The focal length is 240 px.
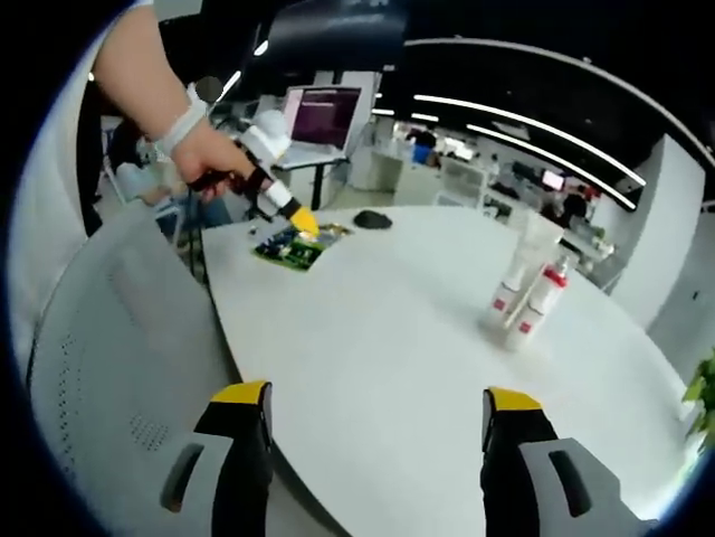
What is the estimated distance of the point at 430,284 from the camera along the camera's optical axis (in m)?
0.412

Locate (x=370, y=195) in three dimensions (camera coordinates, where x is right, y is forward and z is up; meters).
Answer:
(-0.037, 3.525, 1.313)

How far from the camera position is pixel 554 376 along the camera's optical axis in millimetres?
271

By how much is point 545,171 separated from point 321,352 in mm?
4619

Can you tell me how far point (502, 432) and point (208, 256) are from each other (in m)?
0.443

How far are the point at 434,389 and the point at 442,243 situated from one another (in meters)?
0.437

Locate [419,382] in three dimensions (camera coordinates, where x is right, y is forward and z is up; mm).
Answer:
(52, 241, -113)

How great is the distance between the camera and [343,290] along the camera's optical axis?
34.8 cm

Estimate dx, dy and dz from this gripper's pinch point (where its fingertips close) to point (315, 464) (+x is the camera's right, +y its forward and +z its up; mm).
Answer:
(-58, 19, -97)

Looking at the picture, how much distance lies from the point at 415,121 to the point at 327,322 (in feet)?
15.622

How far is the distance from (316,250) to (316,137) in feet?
1.621

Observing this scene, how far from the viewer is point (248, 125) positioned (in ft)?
0.804

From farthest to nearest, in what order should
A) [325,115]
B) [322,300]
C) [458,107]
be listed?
[458,107]
[325,115]
[322,300]

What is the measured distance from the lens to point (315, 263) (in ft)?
1.285

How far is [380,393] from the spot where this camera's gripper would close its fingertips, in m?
0.112

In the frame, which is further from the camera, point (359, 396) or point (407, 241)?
point (407, 241)

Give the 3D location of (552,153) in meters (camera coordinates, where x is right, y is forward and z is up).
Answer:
(3.162, 2.823, 2.215)

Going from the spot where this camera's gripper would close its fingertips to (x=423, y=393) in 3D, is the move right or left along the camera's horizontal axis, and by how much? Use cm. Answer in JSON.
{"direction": "right", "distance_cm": 4.4}

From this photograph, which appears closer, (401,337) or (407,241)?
(401,337)

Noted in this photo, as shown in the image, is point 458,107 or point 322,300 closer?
point 322,300

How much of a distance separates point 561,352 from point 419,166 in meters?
2.723

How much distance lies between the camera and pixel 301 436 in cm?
16.5

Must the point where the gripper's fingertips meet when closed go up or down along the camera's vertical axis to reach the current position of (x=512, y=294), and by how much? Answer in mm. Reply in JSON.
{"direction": "up", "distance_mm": 34}

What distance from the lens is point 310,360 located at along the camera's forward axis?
9.32 inches

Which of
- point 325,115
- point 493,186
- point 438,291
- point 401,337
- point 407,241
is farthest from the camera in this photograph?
point 493,186

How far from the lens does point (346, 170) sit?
3.515 meters

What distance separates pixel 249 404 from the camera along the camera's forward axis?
7.9 cm
